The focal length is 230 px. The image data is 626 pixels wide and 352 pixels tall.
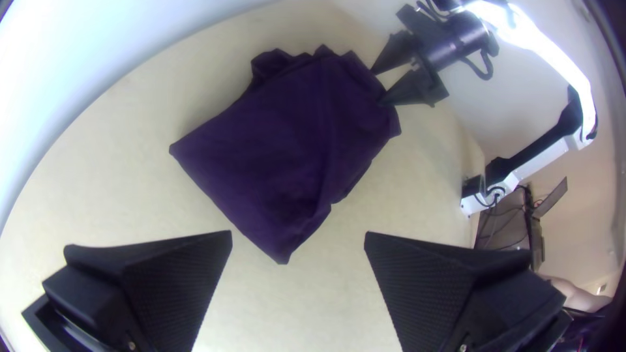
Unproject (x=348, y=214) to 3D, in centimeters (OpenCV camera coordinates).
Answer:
(7.4, 4.9, 31.6)

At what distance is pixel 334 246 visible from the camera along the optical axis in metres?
0.29

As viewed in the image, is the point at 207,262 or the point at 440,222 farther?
the point at 440,222

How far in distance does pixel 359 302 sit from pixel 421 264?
0.26m

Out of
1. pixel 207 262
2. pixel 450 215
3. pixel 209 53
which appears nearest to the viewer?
pixel 207 262

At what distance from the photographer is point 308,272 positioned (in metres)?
0.27

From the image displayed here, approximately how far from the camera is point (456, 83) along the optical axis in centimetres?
59.0

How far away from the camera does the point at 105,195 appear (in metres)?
0.21

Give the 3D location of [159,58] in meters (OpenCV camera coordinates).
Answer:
(-0.235, -0.208, 0.290)

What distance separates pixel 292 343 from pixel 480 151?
0.76 m

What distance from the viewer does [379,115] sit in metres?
0.30

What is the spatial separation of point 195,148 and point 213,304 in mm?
181

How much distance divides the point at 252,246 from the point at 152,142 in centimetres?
19.0

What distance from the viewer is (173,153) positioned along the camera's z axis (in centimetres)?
23.0

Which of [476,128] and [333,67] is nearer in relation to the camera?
[333,67]

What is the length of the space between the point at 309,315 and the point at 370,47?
0.60 meters

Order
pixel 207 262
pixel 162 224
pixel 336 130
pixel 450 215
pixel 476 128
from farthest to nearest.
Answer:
1. pixel 476 128
2. pixel 450 215
3. pixel 336 130
4. pixel 162 224
5. pixel 207 262

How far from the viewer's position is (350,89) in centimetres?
29.2

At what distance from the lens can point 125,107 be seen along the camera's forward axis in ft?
0.82

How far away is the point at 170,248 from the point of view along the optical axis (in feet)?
0.20

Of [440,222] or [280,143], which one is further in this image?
[440,222]

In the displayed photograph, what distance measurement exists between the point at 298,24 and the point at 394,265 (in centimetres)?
52.5

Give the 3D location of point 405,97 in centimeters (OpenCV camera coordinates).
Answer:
(14.4, -11.1, 26.0)
